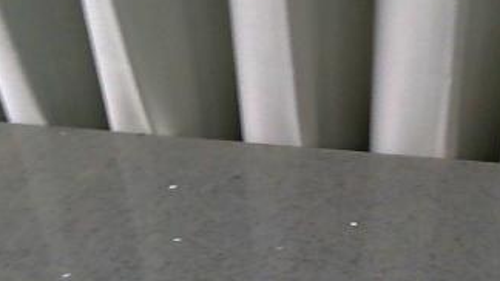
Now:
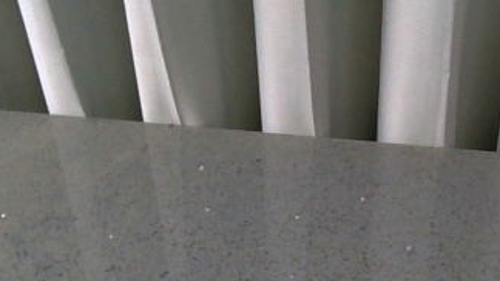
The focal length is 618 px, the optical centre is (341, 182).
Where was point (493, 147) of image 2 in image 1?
[498, 156]
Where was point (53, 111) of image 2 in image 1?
[10, 119]
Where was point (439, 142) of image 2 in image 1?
[439, 152]
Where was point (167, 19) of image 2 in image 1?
[130, 19]
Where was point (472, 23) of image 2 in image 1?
[477, 22]
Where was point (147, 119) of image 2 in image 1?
[114, 128]
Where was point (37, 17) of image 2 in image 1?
out of view
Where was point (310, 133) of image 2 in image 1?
[296, 143]
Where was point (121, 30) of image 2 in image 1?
[82, 29]
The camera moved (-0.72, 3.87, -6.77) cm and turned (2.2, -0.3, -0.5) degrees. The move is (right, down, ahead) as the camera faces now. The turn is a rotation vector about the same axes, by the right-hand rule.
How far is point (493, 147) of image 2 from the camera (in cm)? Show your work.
In image 1: (498, 156)
Lens distortion: small
Corrected for the turn = (498, 156) rotated by (-2.2, 0.3, 0.5) degrees = (501, 181)
Parallax in y = 181 - 147 = 34 px
Pixels from centre = 181 - 182 = -1 px
Depth = (focal length * move down - pixels from centre * move ahead) / parallax = (618 * 3.87 - (-1) * (-6.77)) / 34 = (2391.66 - 6.77) / 34 = 2384.89 / 34 = 70.1 cm
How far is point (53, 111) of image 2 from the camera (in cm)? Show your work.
In image 1: (10, 119)
Lens distortion: small
Corrected for the turn = (10, 119) rotated by (-2.2, 0.3, 0.5) degrees = (16, 140)
Parallax in x = 16 - 53 = -37 px
Pixels from centre = 16 - 341 = -325 px
Depth = (focal length * move right - pixels from centre * move ahead) / parallax = (618 * (-0.72) - (-325) * (-6.77)) / (-37) = (-444.96 - 2200.25) / (-37) = -2645.21 / (-37) = 71.5 cm
